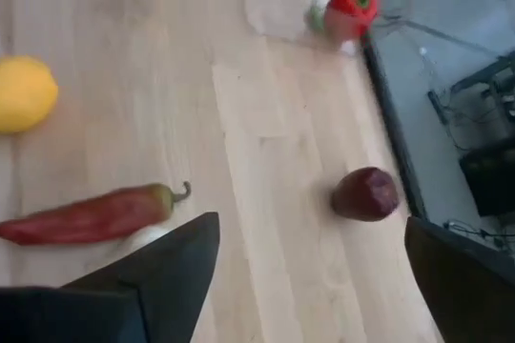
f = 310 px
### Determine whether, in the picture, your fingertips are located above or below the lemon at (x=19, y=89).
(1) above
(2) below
2

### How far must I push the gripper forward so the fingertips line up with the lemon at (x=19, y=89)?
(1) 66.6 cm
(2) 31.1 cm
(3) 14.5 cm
3

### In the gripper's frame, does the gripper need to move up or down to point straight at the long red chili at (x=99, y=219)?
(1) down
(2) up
1

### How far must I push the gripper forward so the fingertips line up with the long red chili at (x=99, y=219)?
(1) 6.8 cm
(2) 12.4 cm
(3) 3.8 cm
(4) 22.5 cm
2

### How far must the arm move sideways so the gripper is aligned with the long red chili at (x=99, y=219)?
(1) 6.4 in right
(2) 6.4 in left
2

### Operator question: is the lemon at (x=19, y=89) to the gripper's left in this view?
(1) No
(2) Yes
2

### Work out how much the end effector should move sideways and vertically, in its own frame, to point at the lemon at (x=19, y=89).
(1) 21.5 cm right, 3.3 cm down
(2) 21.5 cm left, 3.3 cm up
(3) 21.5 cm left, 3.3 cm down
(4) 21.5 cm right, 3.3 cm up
2

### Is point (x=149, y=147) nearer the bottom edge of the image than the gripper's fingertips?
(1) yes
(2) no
2

